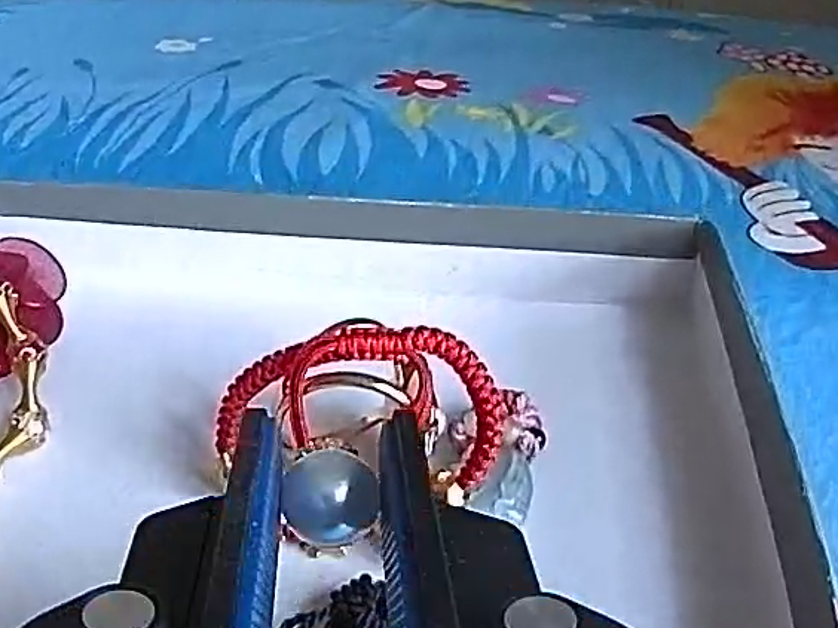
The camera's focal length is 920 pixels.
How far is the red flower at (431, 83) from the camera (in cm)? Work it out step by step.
True size ≈ 4.3 cm
Edges: (376, 83), (468, 83)
Size in pixels = 468 - 376 = 92 px
Depth = focal length × true size / size in pixels = 920 × 4.3 / 92 = 43.0 cm
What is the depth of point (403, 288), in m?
0.266
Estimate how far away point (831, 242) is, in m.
0.294
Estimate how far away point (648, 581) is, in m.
0.180
